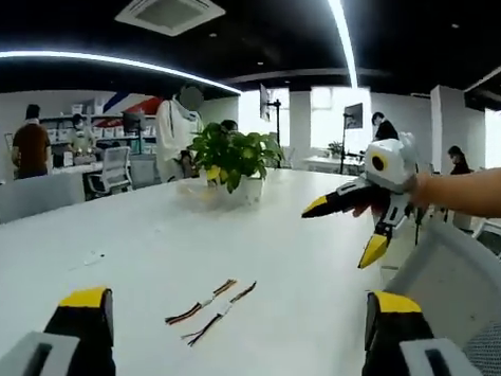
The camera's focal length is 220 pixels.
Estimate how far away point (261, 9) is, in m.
2.199
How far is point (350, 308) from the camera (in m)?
0.304
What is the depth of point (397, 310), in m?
0.072
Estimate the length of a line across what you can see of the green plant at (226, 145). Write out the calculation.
Physical size ≈ 31.5 cm
Edge pixels: (206, 127), (263, 179)
Size in pixels = sqrt((263 - 206)^2 + (179 - 127)^2) = 77 px
